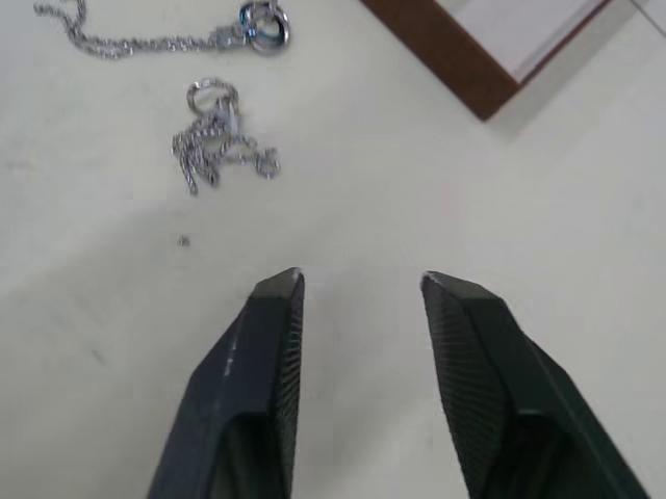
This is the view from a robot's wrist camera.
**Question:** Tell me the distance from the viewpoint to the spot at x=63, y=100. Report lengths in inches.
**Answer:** Its depth is about 6.1 in.

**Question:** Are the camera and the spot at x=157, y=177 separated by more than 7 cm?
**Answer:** Yes

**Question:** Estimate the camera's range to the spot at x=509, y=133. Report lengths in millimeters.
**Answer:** Roughly 195 mm.

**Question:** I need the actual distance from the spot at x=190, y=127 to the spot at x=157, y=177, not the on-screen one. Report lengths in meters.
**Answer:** It's about 0.023 m.

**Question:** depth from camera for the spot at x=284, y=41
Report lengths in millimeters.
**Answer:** 178 mm.

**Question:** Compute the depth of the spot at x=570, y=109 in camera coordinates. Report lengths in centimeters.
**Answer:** About 20.5 cm.

